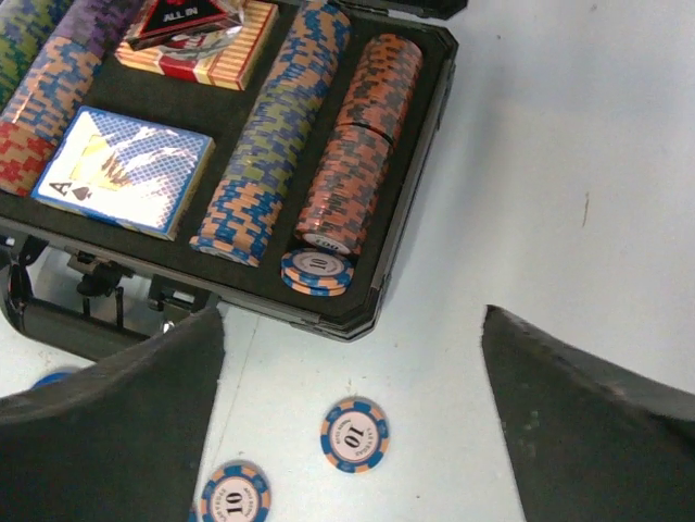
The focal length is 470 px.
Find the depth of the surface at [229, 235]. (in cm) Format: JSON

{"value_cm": 24.6}

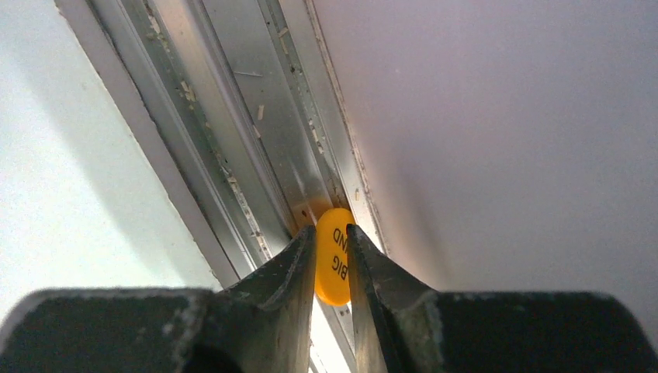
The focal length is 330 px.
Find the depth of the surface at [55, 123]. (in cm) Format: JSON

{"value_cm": 9.5}

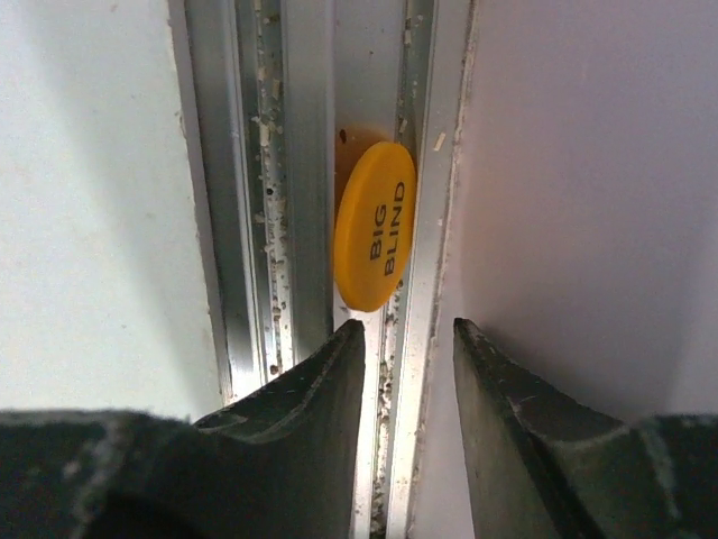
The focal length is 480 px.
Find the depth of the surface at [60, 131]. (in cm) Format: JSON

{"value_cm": 8.0}

